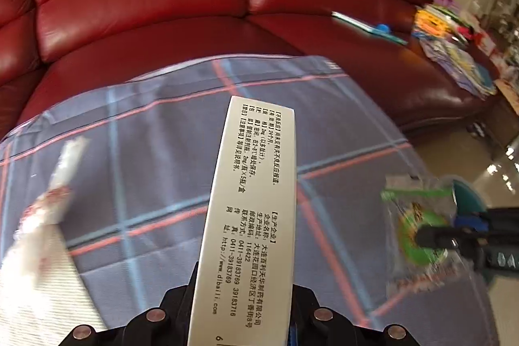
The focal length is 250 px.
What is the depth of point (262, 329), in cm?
7.1
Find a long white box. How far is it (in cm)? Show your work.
Pixel: (243, 270)
Endpoints: (196, 280), (292, 290)
Apparent size = sqrt((292 - 196)^2 + (290 - 280)^2) = 97 px
True size ≈ 3.1 cm
Distance = focal length * true size / apparent size = 250 * 3.1 / 97 = 8.0 cm
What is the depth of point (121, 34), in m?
0.536
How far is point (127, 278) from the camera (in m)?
0.184
